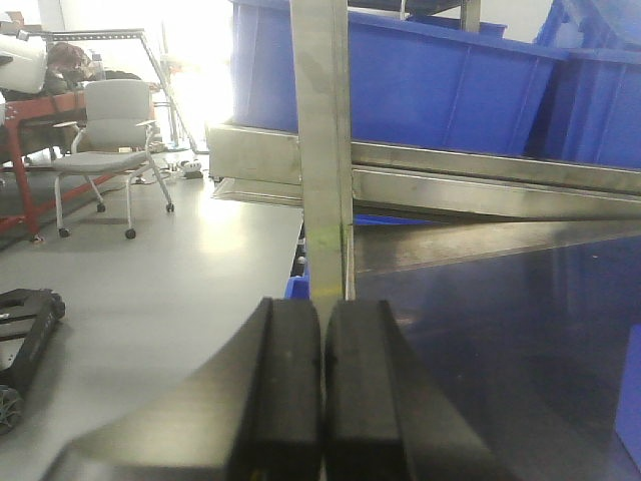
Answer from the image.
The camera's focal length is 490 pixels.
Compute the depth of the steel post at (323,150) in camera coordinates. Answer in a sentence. From the viewpoint of this photo, the steel post at (323,150) is 23.8 inches away.
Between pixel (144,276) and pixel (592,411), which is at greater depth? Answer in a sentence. Of pixel (144,276) and pixel (592,411), the camera is farther from pixel (144,276).
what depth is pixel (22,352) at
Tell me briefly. Pixel (22,352) appears at a camera distance of 62.4 inches.
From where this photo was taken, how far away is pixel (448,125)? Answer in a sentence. From where the picture was taken, pixel (448,125) is about 28.1 inches away.
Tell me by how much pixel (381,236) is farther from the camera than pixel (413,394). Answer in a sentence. The depth offset of pixel (381,236) relative to pixel (413,394) is 20.3 inches.
